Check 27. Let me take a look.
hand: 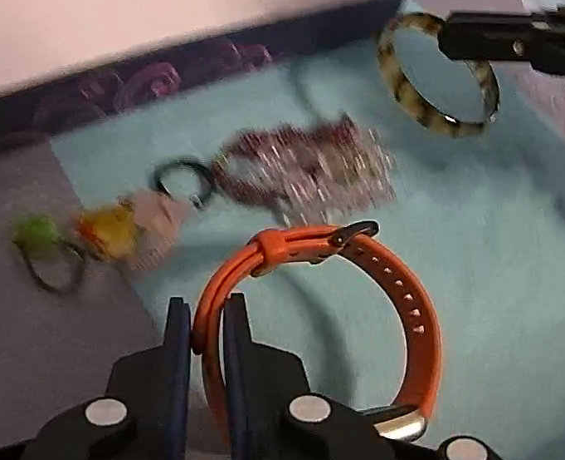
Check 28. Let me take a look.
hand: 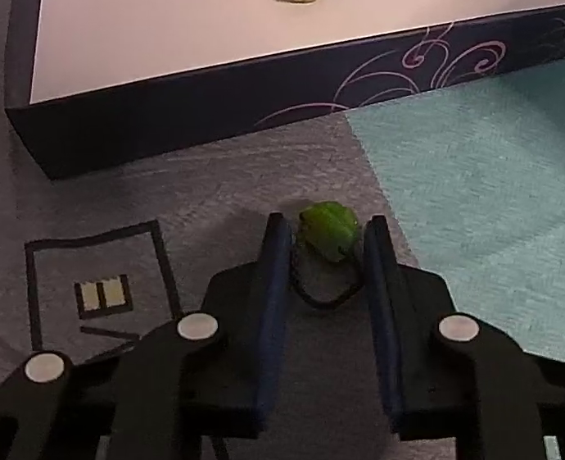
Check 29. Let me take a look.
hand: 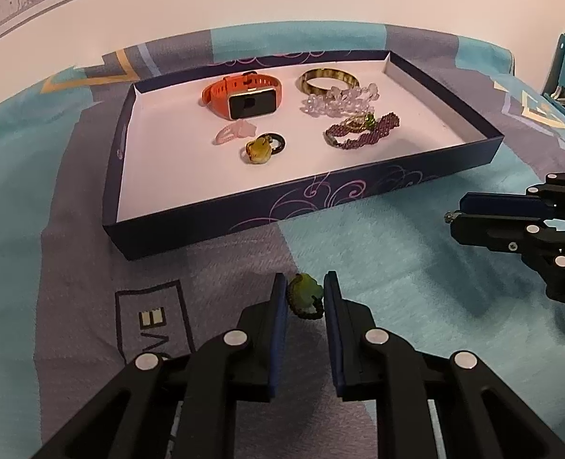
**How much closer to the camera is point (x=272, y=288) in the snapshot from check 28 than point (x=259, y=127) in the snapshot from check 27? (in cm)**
10.9 centimeters

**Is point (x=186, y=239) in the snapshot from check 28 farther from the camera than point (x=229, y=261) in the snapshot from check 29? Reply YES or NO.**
NO

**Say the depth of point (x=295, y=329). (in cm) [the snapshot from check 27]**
approx. 16.3 centimeters

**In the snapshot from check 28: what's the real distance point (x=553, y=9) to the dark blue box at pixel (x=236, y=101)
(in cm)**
approx. 10.5 centimeters

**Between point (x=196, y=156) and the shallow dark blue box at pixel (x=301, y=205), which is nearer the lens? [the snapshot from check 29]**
the shallow dark blue box at pixel (x=301, y=205)

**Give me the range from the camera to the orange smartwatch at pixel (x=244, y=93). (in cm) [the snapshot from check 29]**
approx. 21.6 centimeters

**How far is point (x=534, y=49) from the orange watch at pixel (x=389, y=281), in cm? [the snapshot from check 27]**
approx. 11.6 centimeters

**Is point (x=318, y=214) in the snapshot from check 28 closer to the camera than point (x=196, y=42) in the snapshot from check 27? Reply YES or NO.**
YES

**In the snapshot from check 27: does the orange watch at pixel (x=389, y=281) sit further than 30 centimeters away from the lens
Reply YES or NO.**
NO

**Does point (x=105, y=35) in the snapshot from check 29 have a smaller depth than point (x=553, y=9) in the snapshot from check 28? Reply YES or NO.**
NO

